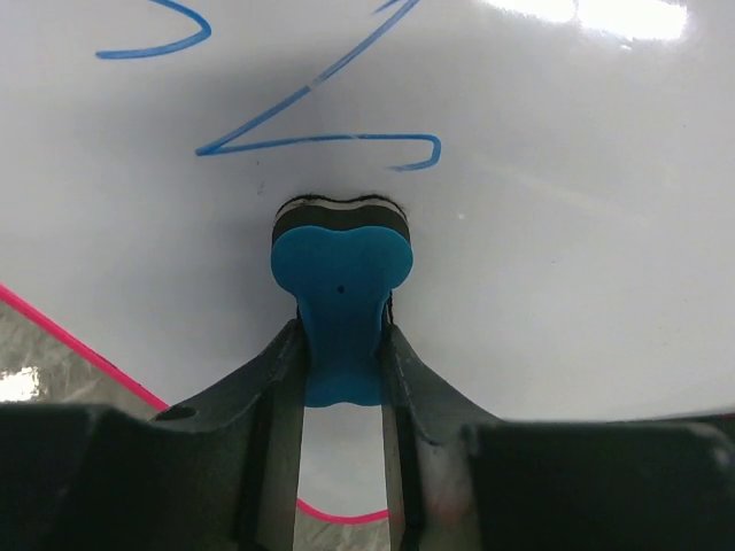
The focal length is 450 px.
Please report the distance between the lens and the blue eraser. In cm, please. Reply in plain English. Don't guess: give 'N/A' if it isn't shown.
That's 11.8 centimetres.
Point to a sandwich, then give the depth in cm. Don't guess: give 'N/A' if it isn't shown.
N/A
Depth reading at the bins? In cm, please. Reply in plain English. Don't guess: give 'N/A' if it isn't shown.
N/A
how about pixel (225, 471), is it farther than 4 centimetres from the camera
yes
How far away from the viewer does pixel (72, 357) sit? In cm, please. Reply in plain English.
About 19.9 centimetres.
